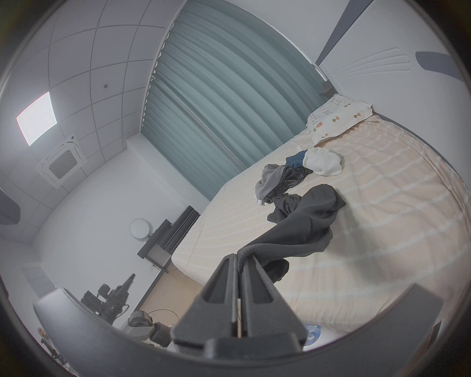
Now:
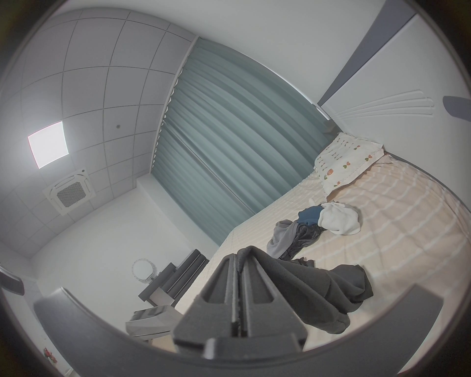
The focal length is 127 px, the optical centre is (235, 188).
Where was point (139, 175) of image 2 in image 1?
[129, 135]
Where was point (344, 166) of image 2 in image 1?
[333, 120]
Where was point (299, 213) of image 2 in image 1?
[287, 158]
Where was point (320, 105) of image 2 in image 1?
[318, 65]
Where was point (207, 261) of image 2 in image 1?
[199, 215]
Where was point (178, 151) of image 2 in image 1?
[169, 107]
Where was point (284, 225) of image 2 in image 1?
[272, 168]
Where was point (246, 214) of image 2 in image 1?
[238, 169]
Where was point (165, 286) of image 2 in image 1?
[161, 242]
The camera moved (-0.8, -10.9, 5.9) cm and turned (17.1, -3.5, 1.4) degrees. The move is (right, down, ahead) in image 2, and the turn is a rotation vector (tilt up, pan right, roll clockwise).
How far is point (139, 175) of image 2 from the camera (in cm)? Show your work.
In image 1: (129, 135)
Lens distortion: too large to triangulate
Depth ≈ 292.7 cm
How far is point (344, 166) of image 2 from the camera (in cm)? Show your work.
In image 1: (333, 120)
Lens distortion: too large to triangulate
Depth ≈ 56.8 cm
